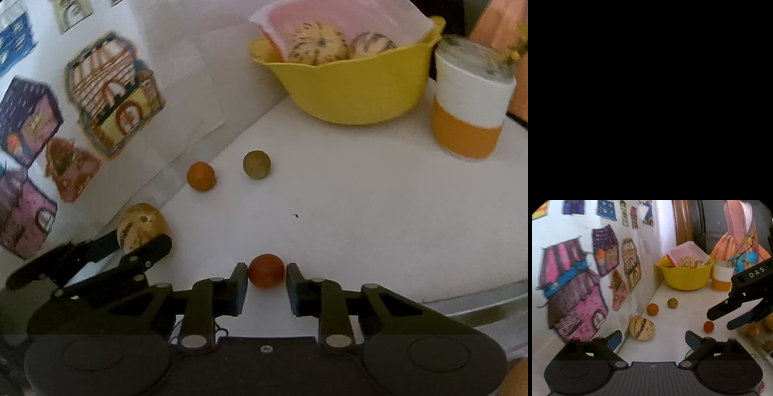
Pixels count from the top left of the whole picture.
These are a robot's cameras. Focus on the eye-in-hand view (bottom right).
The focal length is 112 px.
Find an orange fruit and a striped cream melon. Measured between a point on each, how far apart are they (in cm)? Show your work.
Orange fruit: at (652, 309), depth ≈ 26.7 cm
Striped cream melon: at (642, 328), depth ≈ 18.8 cm
Gap across the image ≈ 3.3 cm
Depth gap = 26.7 - 18.8 = 7.9 cm
Distance = √(gap across the image² + depth gap²) = √(3.3² + 7.9²) = 8.6 cm
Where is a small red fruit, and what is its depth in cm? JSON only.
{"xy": [709, 327], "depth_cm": 20.0}
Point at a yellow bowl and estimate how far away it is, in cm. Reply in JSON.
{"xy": [685, 277], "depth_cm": 31.4}
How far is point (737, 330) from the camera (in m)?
0.192
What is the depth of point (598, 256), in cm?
11.0
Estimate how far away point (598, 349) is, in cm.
7.1
